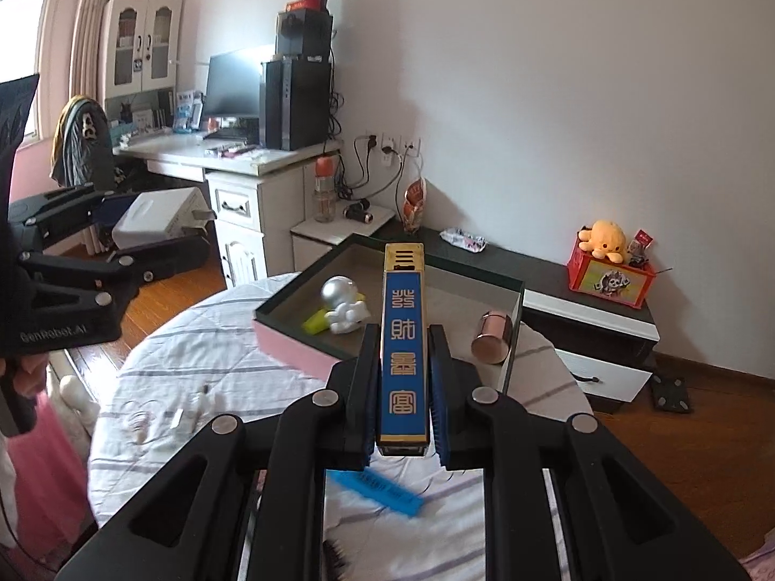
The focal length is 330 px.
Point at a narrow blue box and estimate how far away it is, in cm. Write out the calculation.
Location: (404, 347)
Endpoints: (381, 349), (427, 349)
Size in the image = 427 - 381 = 46 px
Physical size ≈ 1.4 cm
Depth = focal length × physical size / size in the image = 330 × 1.4 / 46 = 10.0 cm
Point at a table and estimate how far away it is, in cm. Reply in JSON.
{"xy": [205, 357], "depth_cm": 33.1}
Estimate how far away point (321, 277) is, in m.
0.458
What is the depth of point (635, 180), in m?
1.056
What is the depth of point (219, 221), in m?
1.195
